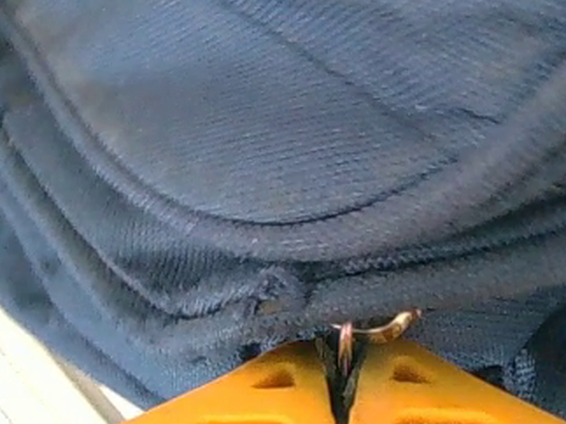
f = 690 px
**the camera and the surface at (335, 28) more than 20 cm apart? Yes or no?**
no

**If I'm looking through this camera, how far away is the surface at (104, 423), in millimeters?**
330 mm

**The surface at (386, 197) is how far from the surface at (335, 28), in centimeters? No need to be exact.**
3 cm

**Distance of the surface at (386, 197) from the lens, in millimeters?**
84 mm

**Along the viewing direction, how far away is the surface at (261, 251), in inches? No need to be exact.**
4 in

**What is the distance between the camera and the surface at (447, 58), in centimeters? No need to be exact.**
8 cm

